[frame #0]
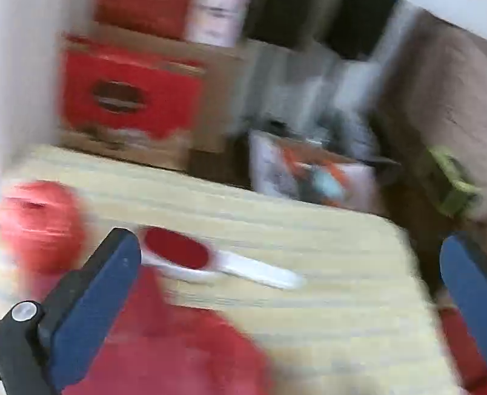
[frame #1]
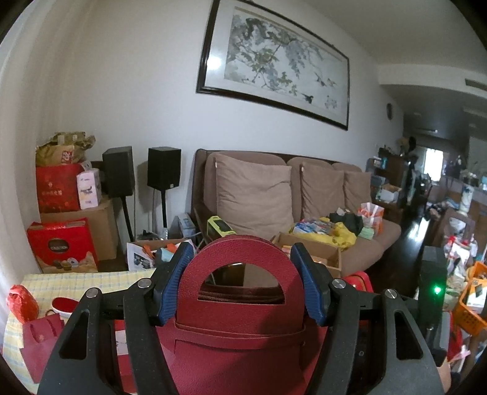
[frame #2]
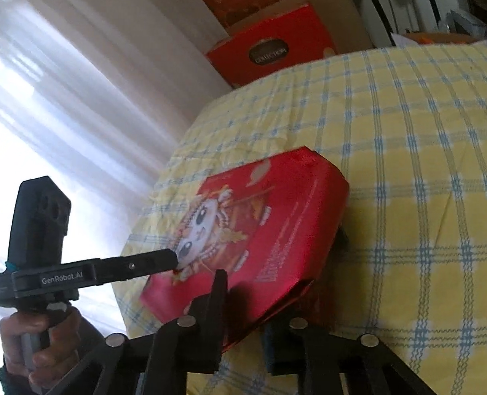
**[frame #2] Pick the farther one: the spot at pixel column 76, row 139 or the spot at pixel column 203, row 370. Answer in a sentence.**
For the spot at pixel column 76, row 139 versus the spot at pixel column 203, row 370, the deeper object is the spot at pixel column 76, row 139.

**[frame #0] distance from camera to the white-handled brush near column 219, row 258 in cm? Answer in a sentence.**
Looking through the camera, the white-handled brush near column 219, row 258 is about 45.8 cm away.

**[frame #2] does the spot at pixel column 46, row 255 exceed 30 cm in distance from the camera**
No

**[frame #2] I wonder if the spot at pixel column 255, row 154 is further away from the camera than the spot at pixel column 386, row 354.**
Yes

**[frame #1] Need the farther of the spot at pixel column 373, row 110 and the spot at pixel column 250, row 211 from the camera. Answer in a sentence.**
Between the spot at pixel column 250, row 211 and the spot at pixel column 373, row 110, the one that lies farther from the camera is the spot at pixel column 373, row 110.

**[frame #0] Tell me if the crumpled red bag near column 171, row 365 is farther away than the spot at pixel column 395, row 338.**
No

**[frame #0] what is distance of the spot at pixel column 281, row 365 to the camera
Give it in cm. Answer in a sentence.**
The depth at the spot at pixel column 281, row 365 is 37.3 cm.

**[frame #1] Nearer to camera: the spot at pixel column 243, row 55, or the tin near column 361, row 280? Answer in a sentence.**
Comparing how far the spot at pixel column 243, row 55 and the tin near column 361, row 280 are from the camera, the nearer is the tin near column 361, row 280.

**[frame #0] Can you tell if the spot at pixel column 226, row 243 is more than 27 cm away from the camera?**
Yes

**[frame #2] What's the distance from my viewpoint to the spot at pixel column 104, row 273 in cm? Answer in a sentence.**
By my estimate, the spot at pixel column 104, row 273 is 14.3 cm from the camera.

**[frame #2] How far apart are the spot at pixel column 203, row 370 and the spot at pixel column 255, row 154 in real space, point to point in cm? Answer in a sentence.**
Measured in 3D, the distance from the spot at pixel column 203, row 370 to the spot at pixel column 255, row 154 is 22.6 cm.

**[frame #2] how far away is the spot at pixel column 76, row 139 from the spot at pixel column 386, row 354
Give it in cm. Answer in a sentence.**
The straight-line distance between the spot at pixel column 386, row 354 and the spot at pixel column 76, row 139 is 58.6 cm.

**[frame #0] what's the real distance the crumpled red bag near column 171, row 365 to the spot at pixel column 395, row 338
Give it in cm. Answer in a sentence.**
The distance from the crumpled red bag near column 171, row 365 to the spot at pixel column 395, row 338 is 29.3 cm.

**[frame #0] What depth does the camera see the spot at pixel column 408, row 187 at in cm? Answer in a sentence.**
The depth of the spot at pixel column 408, row 187 is 86.6 cm.

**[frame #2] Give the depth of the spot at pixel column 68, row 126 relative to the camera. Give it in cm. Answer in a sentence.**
The distance from the camera to the spot at pixel column 68, row 126 is 39.3 cm.

